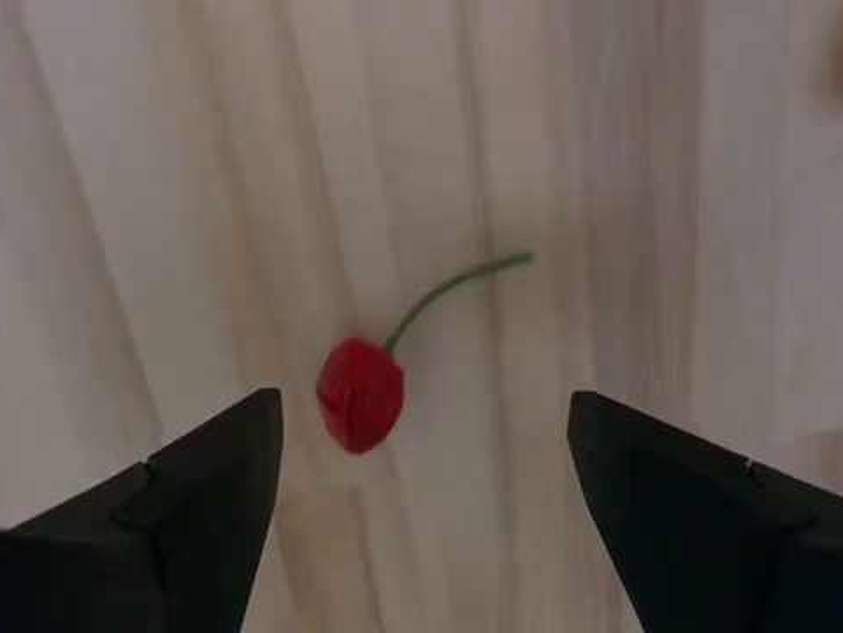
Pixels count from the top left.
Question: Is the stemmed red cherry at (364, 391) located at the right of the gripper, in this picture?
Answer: no

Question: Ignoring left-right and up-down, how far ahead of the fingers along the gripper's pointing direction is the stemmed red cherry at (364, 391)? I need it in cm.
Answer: 2.3

